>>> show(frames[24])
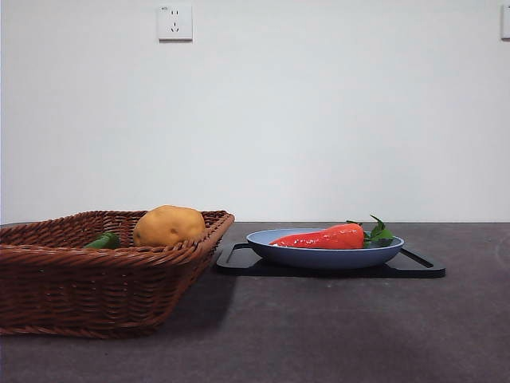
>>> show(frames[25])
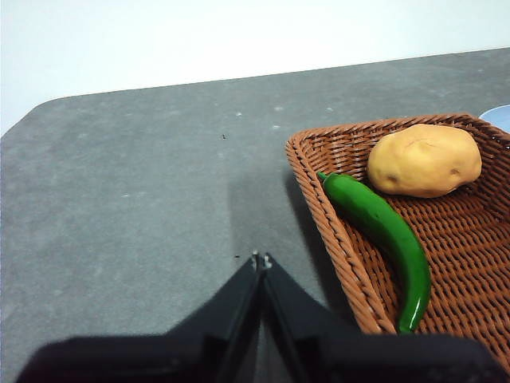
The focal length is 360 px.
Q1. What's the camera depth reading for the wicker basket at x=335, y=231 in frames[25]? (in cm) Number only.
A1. 22.6

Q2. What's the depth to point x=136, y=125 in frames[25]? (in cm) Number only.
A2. 57.4

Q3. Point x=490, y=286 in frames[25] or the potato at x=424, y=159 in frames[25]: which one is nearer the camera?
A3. point x=490, y=286 in frames[25]

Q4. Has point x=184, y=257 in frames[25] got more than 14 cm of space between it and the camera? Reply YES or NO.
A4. YES

